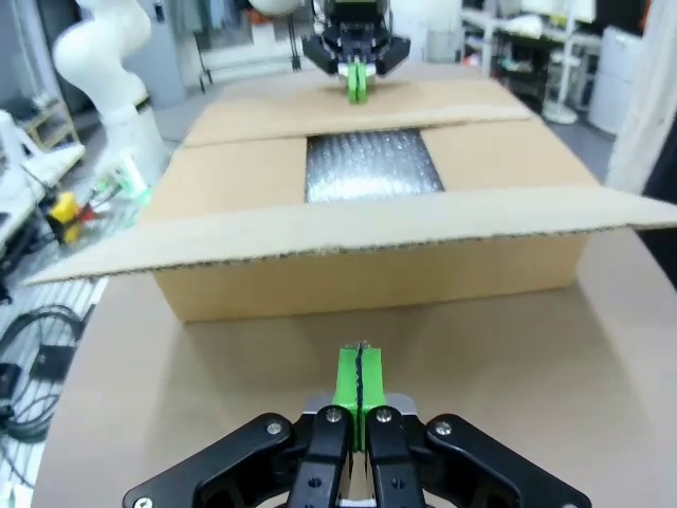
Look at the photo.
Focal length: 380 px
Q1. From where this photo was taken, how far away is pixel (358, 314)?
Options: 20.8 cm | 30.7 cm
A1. 30.7 cm

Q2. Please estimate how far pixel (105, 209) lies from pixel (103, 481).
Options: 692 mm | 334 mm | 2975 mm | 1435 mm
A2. 692 mm

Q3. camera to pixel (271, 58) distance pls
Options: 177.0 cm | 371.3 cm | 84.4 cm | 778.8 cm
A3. 371.3 cm

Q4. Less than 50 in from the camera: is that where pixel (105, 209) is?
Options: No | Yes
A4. Yes

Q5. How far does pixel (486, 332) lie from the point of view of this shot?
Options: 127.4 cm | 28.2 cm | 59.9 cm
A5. 28.2 cm

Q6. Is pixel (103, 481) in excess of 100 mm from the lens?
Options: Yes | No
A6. Yes

